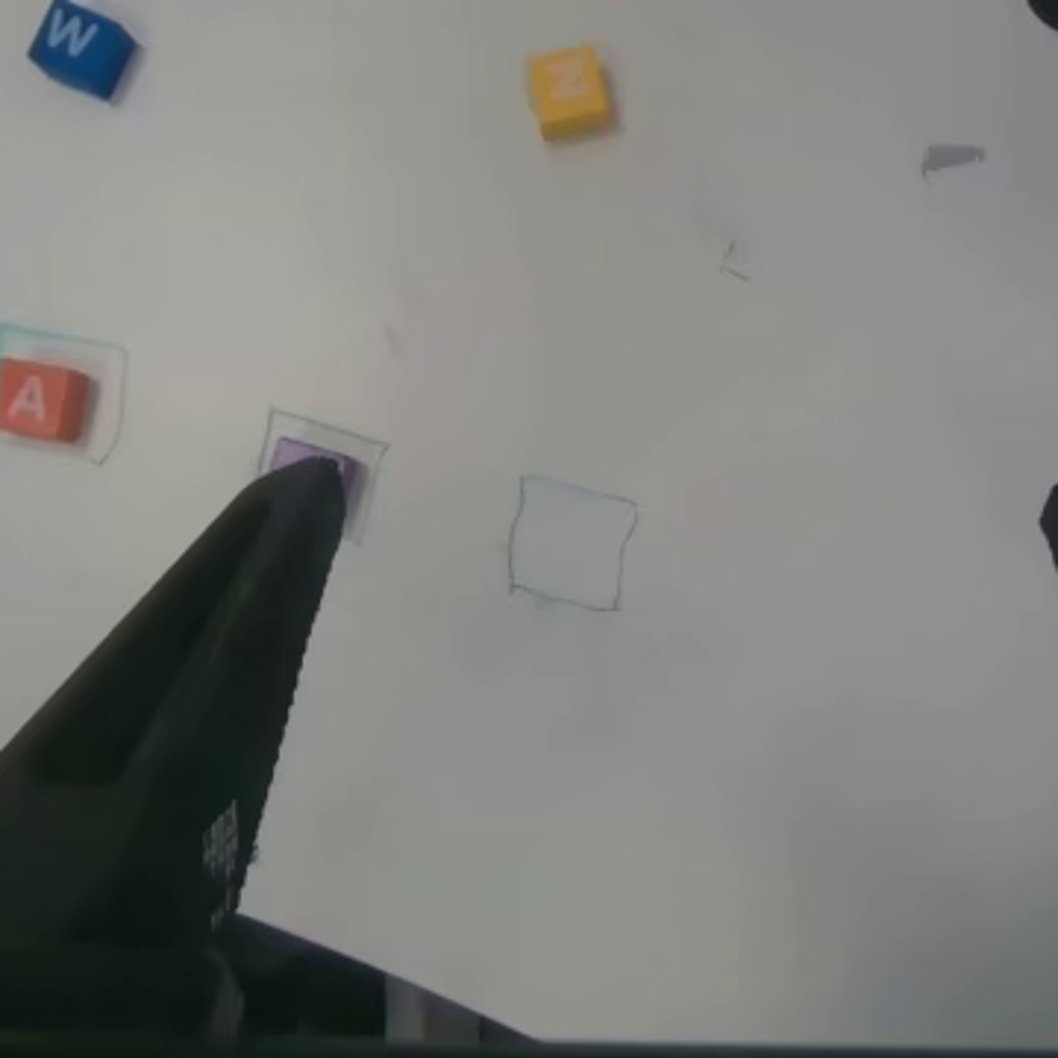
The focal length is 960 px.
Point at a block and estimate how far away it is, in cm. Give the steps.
Pixel: (571, 98)
Opposite edges: (532, 100), (603, 83)
Apparent span = sqrt((603 - 532)**2 + (100 - 83)**2) = 73 px
Physical span ~ 3.1 cm
Distance = focal length * physical span / apparent span = 960 * 3.1 / 73 = 40.8 cm
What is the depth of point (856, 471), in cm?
40.4
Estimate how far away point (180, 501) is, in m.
0.40
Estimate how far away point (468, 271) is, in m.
0.41
